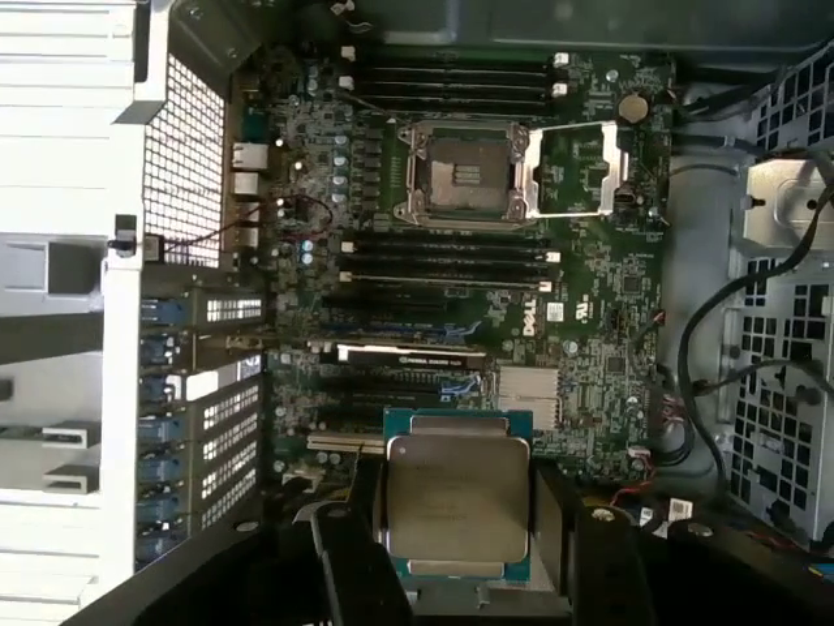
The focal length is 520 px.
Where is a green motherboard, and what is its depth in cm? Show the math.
Position in the image: (461, 247)
Opposite edges: (268, 259), (660, 267)
Apparent span = sqrt((660 - 268)**2 + (267 - 259)**2) = 392 px
True span ~ 28.6 cm
Distance = focal length * true span / apparent span = 520 * 28.6 / 392 = 37.9 cm
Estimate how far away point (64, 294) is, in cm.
38.2
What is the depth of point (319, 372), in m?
0.383
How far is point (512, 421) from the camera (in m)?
0.163
